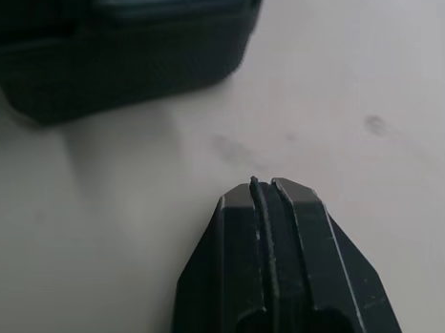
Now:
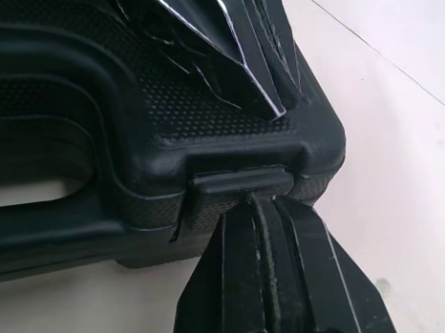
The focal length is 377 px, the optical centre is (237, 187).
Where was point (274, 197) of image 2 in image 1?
on the gripper
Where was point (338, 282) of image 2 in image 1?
on the gripper
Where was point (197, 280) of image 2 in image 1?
on the gripper
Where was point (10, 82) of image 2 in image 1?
out of view
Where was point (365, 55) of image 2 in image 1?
out of view
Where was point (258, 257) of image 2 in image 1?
on the gripper
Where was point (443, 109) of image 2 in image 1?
out of view
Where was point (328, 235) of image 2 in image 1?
on the gripper
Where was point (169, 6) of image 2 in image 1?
out of view
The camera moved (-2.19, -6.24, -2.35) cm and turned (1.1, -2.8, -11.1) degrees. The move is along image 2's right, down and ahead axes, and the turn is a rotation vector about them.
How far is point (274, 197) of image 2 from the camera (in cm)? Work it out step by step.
In image 1: it moves with the camera, so can't triangulate
Depth ≈ 8.7 cm
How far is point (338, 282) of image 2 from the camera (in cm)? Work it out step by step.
In image 1: it moves with the camera, so can't triangulate
Depth ≈ 6.2 cm
